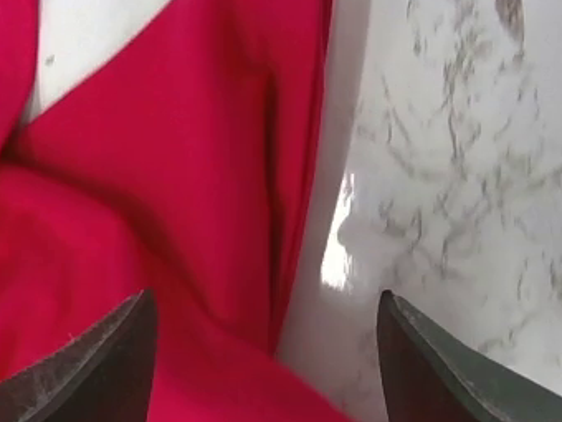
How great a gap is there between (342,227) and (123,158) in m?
0.081

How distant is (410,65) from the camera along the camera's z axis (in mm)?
190

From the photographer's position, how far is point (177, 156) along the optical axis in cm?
20.5

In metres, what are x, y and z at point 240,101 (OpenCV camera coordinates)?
(-0.012, -0.033, 0.197)

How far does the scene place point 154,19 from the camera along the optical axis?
0.216 metres

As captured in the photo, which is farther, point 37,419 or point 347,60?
point 347,60

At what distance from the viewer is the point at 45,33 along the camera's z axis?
0.244m

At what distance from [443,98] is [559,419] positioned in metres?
0.123

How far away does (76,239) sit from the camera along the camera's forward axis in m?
0.226

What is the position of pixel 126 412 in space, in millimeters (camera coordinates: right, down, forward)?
(-29, 38, 119)

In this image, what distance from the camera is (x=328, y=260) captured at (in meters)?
0.207

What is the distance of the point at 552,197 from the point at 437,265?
38mm

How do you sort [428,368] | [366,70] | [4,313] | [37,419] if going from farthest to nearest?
[4,313]
[366,70]
[428,368]
[37,419]

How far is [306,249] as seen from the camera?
21.0cm

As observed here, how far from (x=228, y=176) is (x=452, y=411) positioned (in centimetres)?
11.8

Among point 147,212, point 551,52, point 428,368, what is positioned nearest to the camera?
point 428,368

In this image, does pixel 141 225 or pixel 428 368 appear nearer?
pixel 428 368

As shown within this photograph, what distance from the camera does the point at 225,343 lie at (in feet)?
0.636

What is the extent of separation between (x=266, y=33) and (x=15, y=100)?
4.37 inches

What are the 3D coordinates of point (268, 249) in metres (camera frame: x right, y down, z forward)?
(-0.004, 0.012, 0.200)

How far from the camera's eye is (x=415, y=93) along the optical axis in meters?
0.191

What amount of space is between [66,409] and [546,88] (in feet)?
0.485

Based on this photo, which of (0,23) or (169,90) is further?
(0,23)
